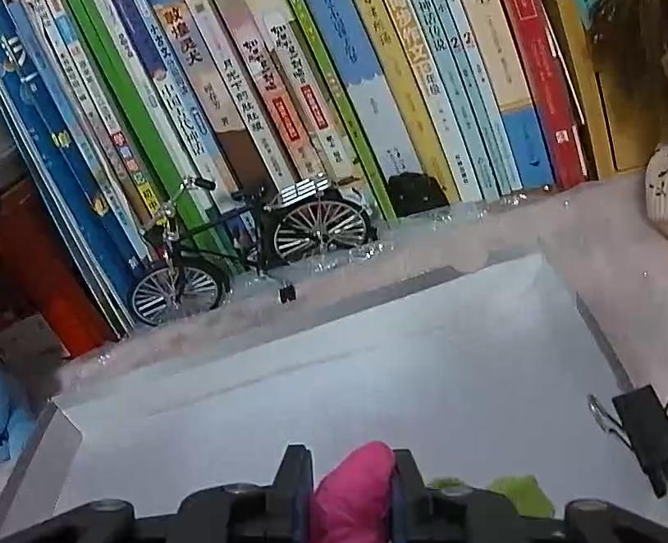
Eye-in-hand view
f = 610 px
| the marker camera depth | No marker in this image |
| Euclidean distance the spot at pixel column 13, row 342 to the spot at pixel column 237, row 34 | 11.4 in |
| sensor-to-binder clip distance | 6.7 in |
